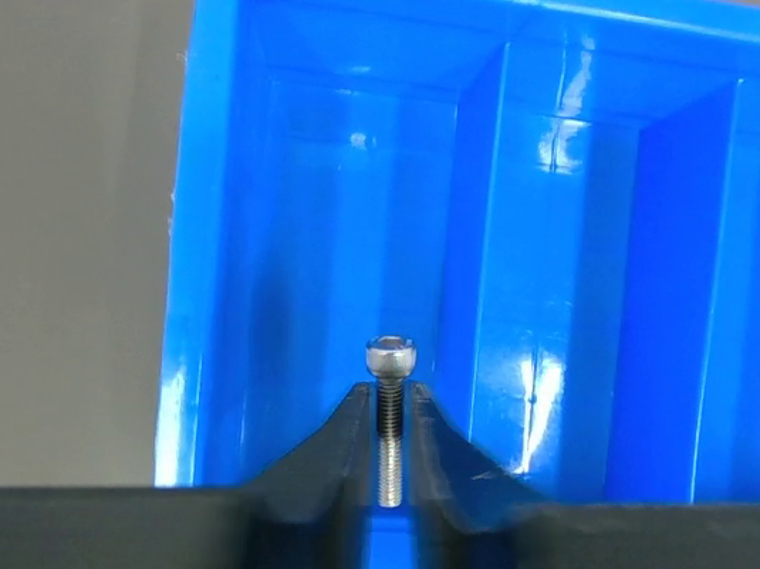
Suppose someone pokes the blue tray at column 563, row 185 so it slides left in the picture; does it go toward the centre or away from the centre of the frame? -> toward the centre
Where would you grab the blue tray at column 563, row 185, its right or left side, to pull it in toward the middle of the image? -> left
